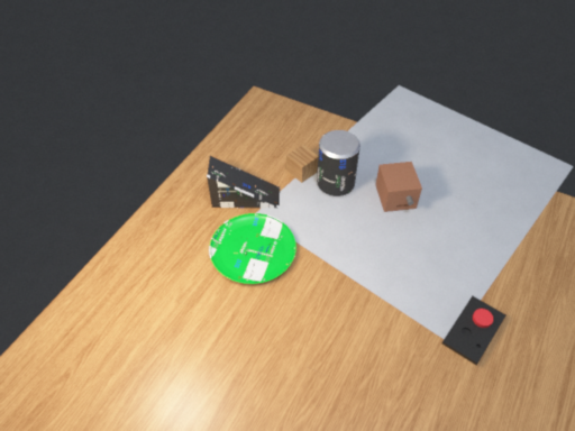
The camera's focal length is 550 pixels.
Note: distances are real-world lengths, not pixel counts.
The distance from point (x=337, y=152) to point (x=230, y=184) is 20.0 cm.
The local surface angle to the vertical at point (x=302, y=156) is 90°.
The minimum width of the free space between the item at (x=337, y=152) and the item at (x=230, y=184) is 7.2 cm.
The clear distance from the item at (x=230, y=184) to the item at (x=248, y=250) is 2.2 cm.
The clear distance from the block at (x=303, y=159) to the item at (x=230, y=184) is 3.8 cm.
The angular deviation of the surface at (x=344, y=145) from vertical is 90°.
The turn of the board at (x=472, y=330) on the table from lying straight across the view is 52°.
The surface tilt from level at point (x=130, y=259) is 0°.
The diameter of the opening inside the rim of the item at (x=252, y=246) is 14.8 cm.
